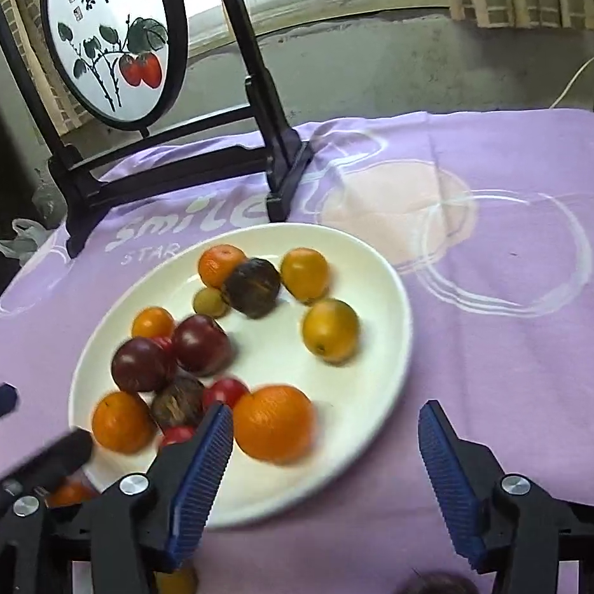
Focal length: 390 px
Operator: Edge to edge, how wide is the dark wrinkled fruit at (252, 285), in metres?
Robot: Looks like 0.039 metres.
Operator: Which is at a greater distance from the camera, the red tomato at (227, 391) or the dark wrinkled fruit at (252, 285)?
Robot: The dark wrinkled fruit sits farther back.
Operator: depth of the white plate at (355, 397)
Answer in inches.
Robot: That's 9.0 inches.
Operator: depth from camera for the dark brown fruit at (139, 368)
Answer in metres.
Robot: Estimated at 0.221 metres.
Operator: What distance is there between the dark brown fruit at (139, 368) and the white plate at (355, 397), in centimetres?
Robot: About 13.4 centimetres.
